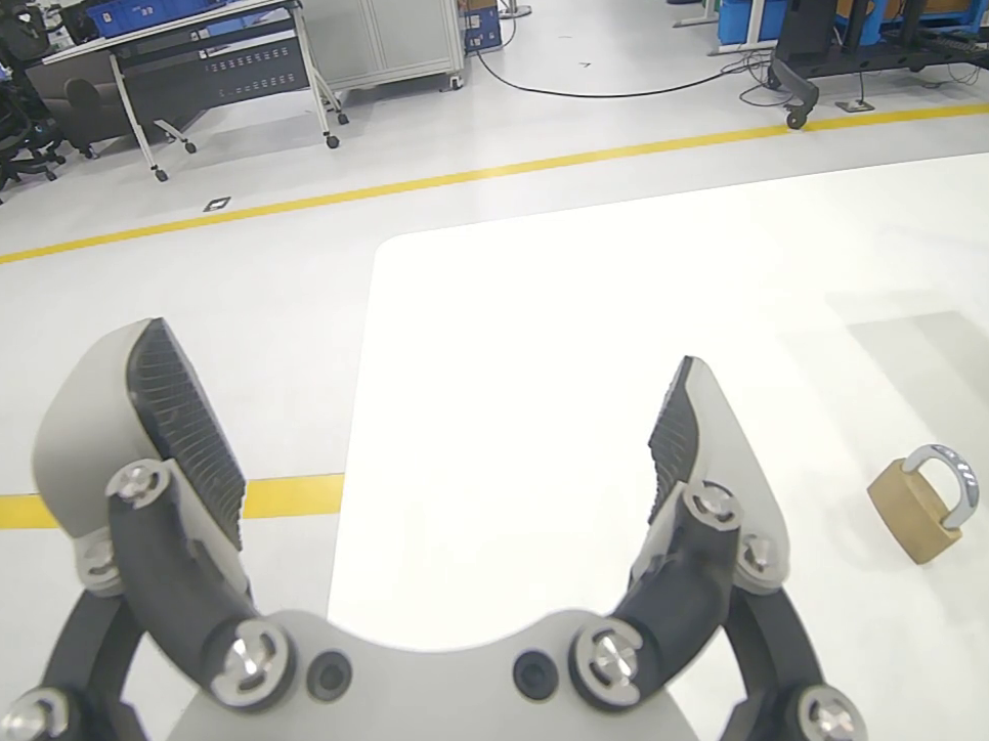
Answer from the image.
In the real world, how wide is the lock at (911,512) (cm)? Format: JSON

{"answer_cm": 5.1}

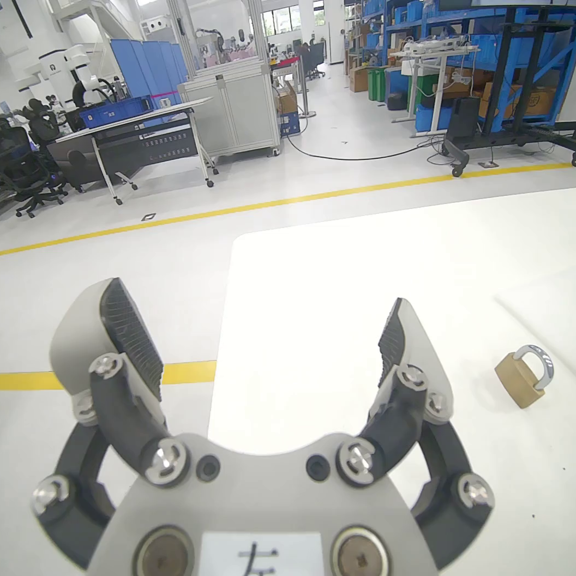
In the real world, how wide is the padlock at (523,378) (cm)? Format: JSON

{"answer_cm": 5.1}

